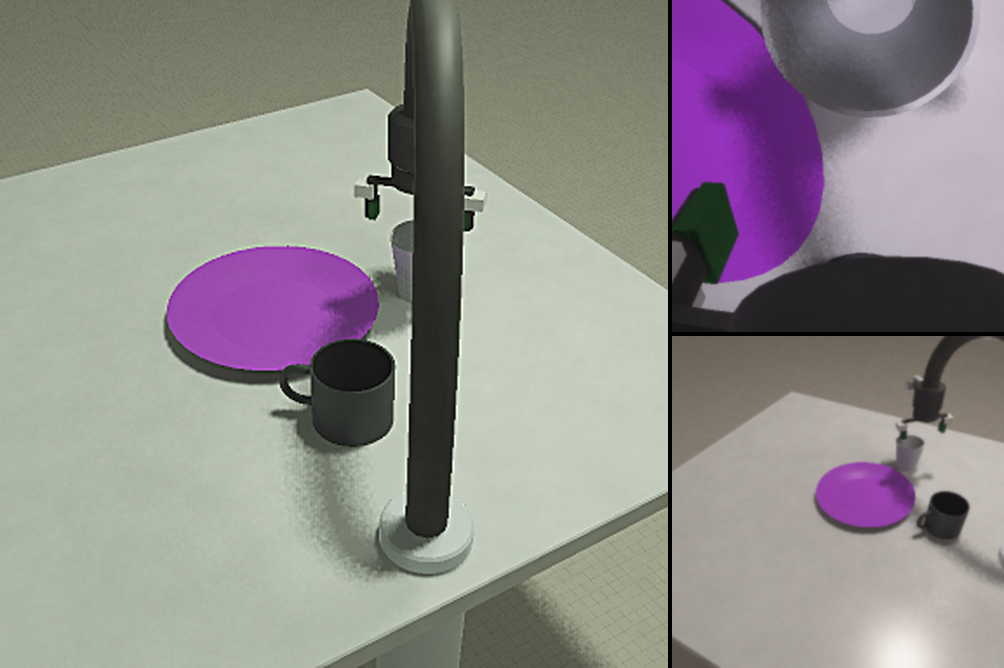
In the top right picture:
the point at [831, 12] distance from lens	20.6 cm
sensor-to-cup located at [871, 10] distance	20.5 cm
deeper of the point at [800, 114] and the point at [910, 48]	the point at [800, 114]
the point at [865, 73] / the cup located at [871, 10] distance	5.4 cm
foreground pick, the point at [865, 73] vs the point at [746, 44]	the point at [865, 73]
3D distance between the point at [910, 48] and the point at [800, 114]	8.1 cm
